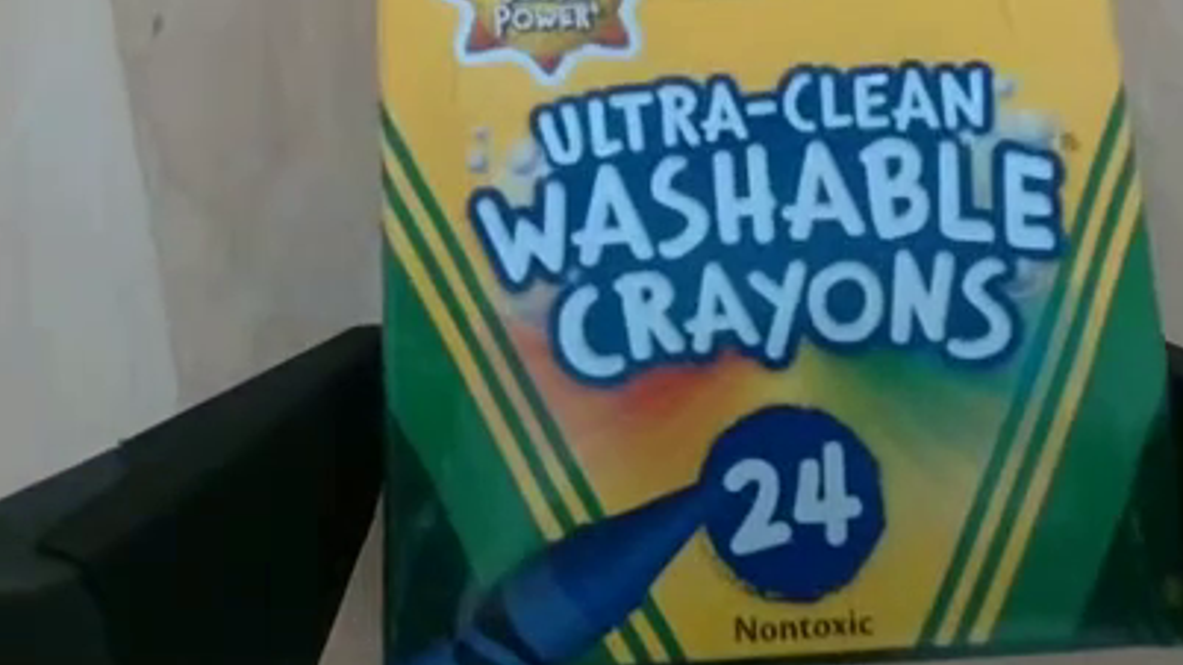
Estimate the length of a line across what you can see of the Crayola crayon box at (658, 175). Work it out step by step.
Actual span ≈ 6.9 cm
Edges: (388, 191), (1131, 147)
Span in pixels = √((1131 - 388)² + (191 - 147)²) = 744 px
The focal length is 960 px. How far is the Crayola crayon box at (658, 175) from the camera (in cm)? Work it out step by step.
Depth = focal length × actual span / span in pixels = 960 × 6.9 / 744 = 8.9 cm
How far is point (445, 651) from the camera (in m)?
0.080
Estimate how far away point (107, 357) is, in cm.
11.2
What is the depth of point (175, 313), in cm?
11.3
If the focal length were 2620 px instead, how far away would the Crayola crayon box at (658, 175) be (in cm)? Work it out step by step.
Depth = focal length × actual span / span in pixels = 2620 × 6.9 / 744 = 24.3 cm
